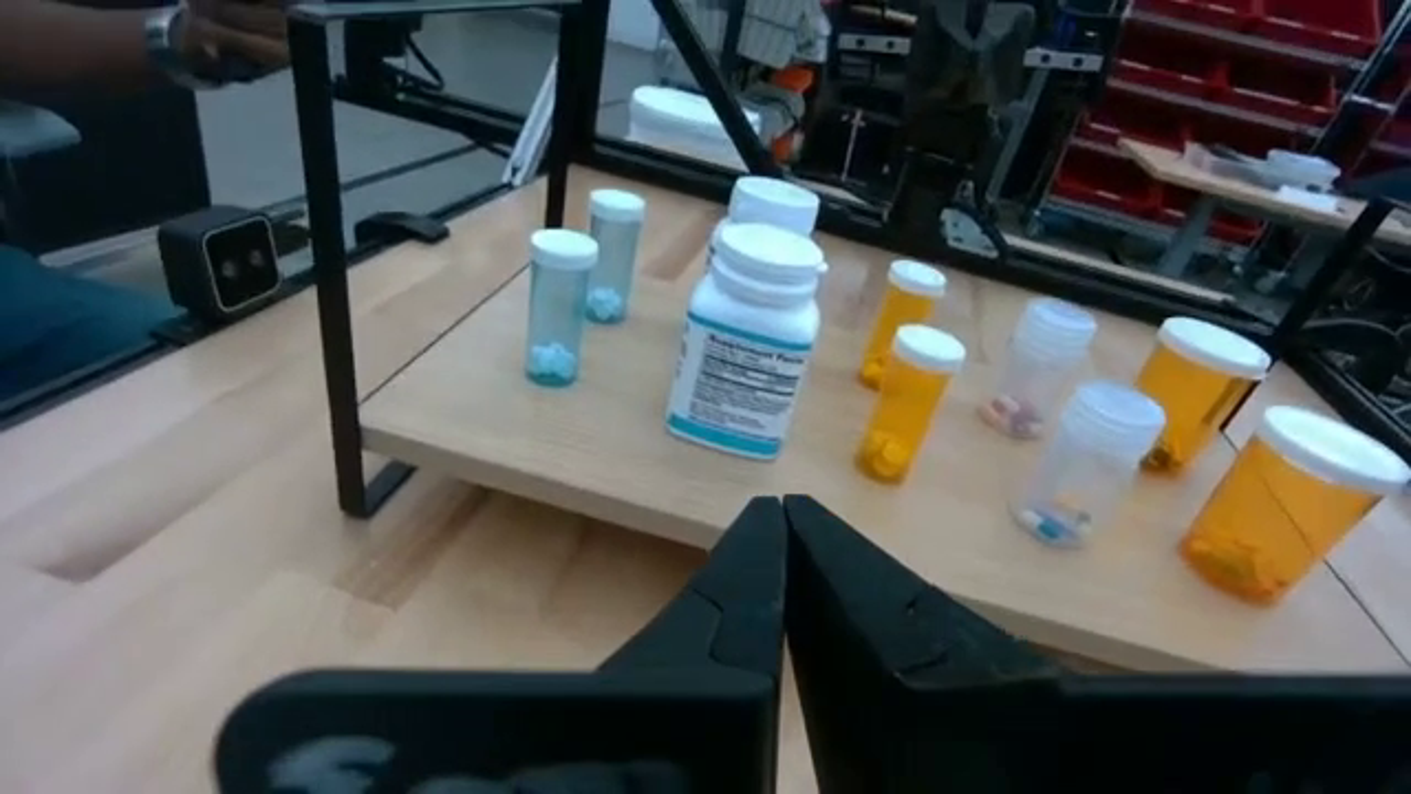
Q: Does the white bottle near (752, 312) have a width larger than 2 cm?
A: Yes.
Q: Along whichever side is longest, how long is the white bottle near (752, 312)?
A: 8.7 cm.
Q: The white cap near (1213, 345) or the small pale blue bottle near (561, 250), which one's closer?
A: The small pale blue bottle.
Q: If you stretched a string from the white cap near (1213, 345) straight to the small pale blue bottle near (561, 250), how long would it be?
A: 28.9 cm.
